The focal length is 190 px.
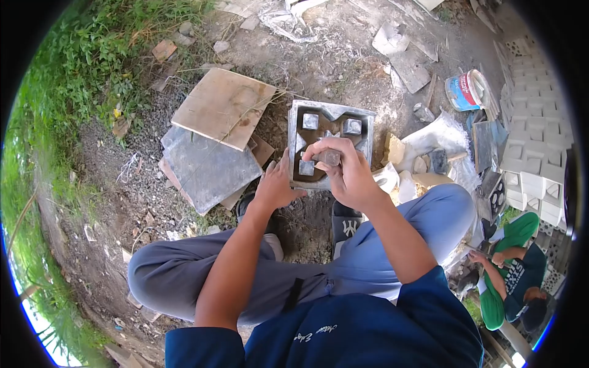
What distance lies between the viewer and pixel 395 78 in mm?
552

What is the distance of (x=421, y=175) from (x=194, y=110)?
828 mm

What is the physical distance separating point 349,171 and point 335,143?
4.1 centimetres

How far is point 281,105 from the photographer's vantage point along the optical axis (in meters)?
0.575

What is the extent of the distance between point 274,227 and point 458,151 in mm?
922

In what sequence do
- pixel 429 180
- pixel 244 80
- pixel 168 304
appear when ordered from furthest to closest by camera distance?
pixel 429 180, pixel 244 80, pixel 168 304

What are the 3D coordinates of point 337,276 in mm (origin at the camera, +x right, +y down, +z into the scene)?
(118, 213, 426)

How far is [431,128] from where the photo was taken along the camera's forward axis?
595 millimetres

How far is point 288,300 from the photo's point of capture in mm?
384

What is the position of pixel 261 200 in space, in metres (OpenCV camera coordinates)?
(-0.057, 0.020, 0.374)

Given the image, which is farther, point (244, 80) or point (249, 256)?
point (244, 80)

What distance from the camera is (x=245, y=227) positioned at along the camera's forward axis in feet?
1.103

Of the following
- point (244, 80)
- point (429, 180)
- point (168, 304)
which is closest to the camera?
point (168, 304)

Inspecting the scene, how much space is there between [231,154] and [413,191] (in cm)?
61.6

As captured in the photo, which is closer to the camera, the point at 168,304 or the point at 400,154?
the point at 168,304

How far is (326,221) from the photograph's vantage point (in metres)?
0.661

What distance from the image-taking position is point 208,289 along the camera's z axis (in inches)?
10.24

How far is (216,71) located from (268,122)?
259 millimetres

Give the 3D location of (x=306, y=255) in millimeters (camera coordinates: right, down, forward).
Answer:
(61, 240, 671)

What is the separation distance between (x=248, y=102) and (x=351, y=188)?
1.360ft

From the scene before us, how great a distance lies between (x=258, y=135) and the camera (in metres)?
0.584

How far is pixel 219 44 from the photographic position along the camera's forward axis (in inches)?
19.22

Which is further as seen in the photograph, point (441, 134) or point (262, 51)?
point (441, 134)
